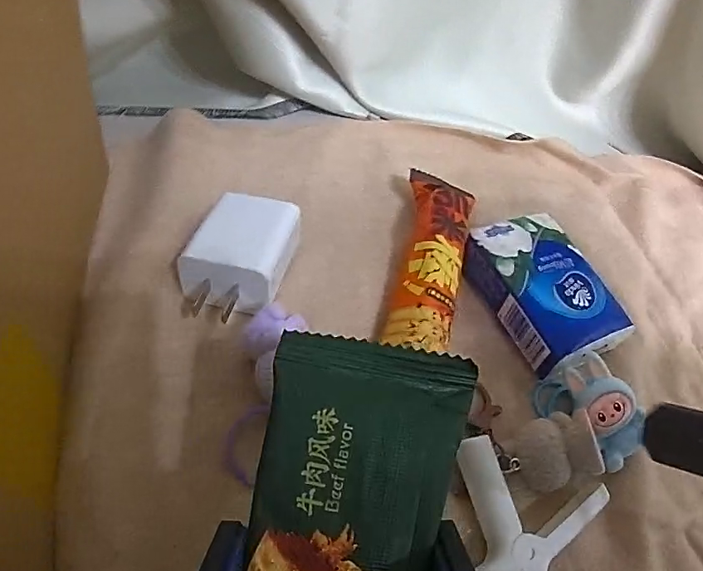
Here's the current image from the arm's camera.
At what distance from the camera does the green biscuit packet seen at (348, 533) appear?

9.2 centimetres.

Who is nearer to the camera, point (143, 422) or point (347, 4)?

Point (143, 422).

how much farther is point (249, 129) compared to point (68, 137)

10.2 centimetres.

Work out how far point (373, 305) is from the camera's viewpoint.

20.5 centimetres.

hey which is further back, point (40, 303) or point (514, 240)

Point (514, 240).

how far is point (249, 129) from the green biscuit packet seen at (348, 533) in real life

23.2 centimetres.

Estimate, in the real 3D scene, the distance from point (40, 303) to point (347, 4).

20.1 centimetres.

